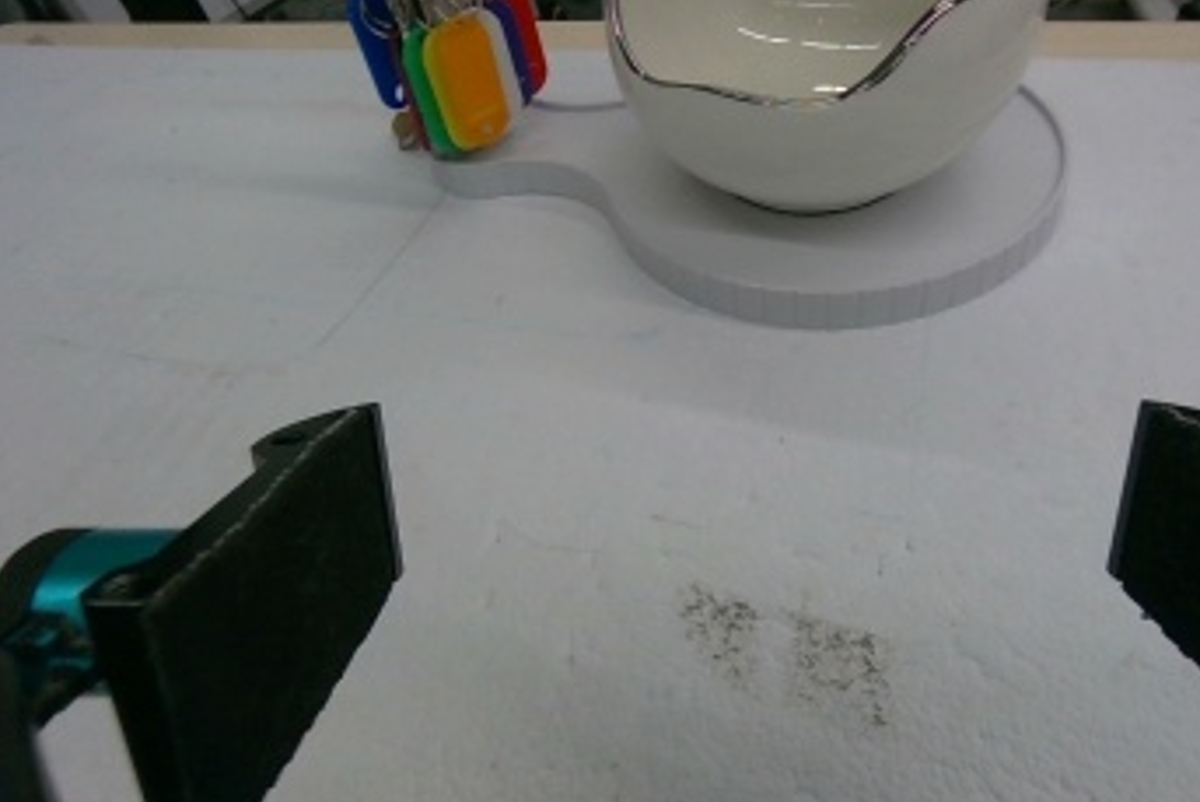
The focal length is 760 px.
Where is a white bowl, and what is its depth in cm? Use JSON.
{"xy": [827, 103], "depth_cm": 19.9}
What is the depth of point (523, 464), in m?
0.223
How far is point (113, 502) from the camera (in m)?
0.233
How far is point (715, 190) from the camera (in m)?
0.276
